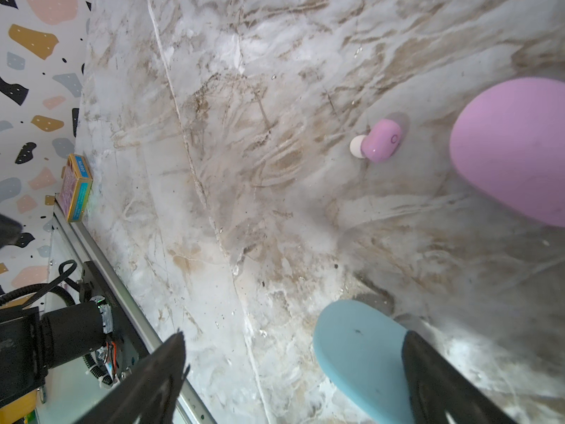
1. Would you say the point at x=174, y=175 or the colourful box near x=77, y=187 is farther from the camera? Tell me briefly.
Probably the colourful box near x=77, y=187.
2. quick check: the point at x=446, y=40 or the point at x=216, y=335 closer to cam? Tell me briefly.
Looks like the point at x=446, y=40.
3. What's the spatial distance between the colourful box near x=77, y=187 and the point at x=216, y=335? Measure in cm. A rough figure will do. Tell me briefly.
I get 34cm.
